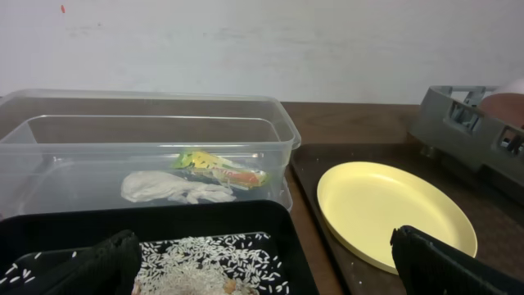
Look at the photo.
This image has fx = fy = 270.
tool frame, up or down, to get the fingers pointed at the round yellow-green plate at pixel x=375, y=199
down
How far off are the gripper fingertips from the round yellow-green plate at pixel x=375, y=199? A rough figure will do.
around 12 inches
